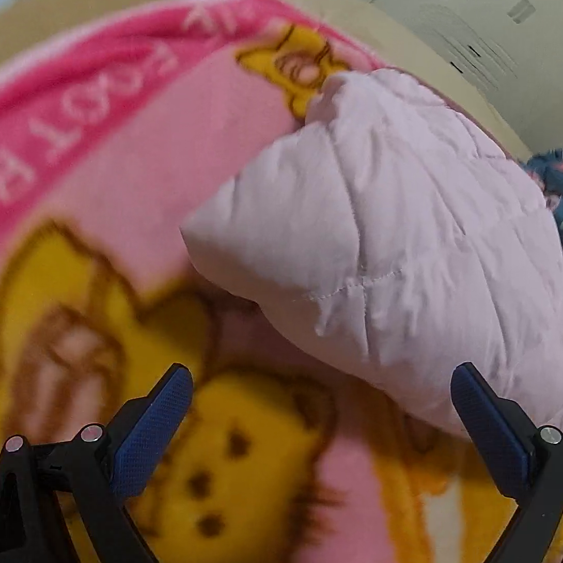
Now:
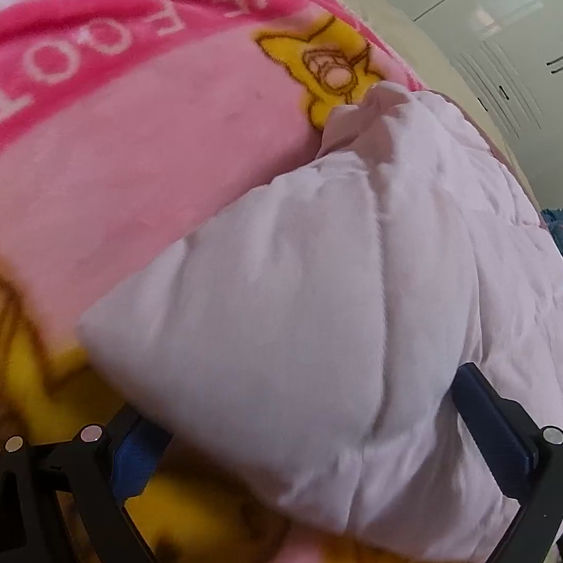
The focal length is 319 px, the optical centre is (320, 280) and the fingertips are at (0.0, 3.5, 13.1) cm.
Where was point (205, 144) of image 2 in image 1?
[219, 145]
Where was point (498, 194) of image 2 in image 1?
[456, 136]
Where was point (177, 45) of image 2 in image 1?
[177, 76]
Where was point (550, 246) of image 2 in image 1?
[518, 172]
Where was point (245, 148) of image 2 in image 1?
[248, 143]
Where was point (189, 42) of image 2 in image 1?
[185, 72]
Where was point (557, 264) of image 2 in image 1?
[528, 185]
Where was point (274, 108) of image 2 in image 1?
[263, 109]
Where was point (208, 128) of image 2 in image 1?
[218, 133]
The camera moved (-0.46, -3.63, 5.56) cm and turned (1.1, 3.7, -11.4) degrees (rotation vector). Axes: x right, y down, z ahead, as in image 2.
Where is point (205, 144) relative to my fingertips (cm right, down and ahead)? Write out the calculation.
Match in image 1: (219, 145)
Lens distortion: too large to triangulate
Estimated depth ≈ 15.1 cm
Right of the camera ≈ -6.1 cm
Down from the camera ≈ -7.2 cm
From the fingertips = (right, down, depth) - fingertips = (-6.1, -7.2, 15.1) - (0.0, 3.5, 13.1) = (-6.1, -10.7, 2.0) cm
Would closing now pinch that exact spot? no
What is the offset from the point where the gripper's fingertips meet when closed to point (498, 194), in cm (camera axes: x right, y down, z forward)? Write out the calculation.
Match in image 1: (456, 136)
Lens distortion: noticeable, but triangulation still works here
Corrected for the turn = (456, 136) rotated by (-1.1, -3.7, 11.4) degrees = (455, 174)
Parallax in x = 455 - 498 = -43 px
Pixels from centre = 455 - 320 = 135 px
Depth = (focal length · move right - pixels from centre · move ahead) / parallax = (319 · (-0.46) - 135 · 5.56) / (-43) = (-146.74 - 750.6) / (-43) = -897.34 / (-43) = 20.9 cm
Right of the camera ≈ 13.6 cm
Down from the camera ≈ -6.5 cm
From the fingertips = (right, down, depth) - fingertips = (13.6, -6.5, 20.9) - (0.0, 3.5, 13.1) = (13.6, -10.0, 7.8) cm
Would closing now pinch that exact spot? no
